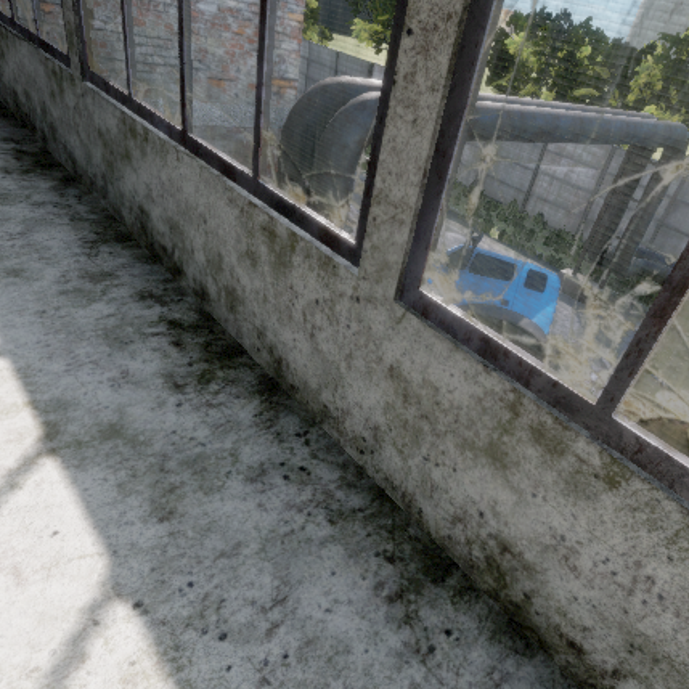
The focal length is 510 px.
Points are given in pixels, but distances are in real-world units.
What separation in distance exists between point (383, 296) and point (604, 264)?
17303mm

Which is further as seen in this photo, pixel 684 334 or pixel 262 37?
pixel 684 334

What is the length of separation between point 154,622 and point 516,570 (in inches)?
45.4

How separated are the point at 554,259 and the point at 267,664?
18973 mm

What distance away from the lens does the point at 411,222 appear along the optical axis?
1664mm

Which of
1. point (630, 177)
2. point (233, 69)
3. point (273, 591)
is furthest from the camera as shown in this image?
point (630, 177)

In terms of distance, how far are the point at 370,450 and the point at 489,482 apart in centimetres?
61

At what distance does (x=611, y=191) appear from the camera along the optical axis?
14917 millimetres

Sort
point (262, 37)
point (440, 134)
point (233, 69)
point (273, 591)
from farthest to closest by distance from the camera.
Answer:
point (233, 69) > point (262, 37) > point (273, 591) > point (440, 134)

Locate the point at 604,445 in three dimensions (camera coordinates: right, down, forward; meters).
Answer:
(0.70, 0.27, 1.31)

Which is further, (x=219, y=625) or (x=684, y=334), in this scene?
(x=684, y=334)

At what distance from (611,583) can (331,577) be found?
2.95 ft

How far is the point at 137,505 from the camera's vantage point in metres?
1.90

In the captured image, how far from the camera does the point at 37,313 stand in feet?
9.21

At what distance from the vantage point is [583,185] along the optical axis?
2084cm

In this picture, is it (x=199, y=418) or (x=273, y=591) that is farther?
(x=199, y=418)

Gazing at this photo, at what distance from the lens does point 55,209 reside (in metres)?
3.92

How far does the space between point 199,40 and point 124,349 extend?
20.5ft

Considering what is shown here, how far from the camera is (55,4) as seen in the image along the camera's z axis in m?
6.29

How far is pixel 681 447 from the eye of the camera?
6117 mm

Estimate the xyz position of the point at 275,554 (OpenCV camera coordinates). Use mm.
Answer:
(-240, 750, 1794)

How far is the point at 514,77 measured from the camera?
28.1m

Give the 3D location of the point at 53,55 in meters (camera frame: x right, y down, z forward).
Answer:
(-2.13, -2.12, 4.16)
